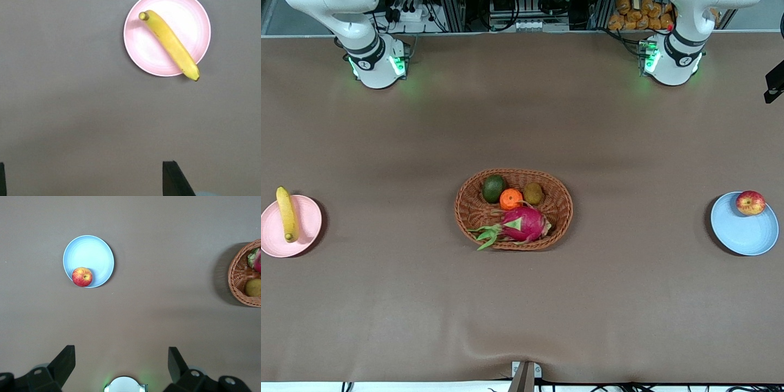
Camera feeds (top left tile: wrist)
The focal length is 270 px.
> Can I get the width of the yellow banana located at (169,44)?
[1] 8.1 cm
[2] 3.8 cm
2
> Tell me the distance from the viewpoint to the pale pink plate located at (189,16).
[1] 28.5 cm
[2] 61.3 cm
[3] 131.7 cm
2
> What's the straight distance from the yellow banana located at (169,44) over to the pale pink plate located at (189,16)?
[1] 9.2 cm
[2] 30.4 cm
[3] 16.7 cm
1
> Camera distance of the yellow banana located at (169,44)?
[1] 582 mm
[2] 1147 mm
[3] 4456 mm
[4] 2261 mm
1
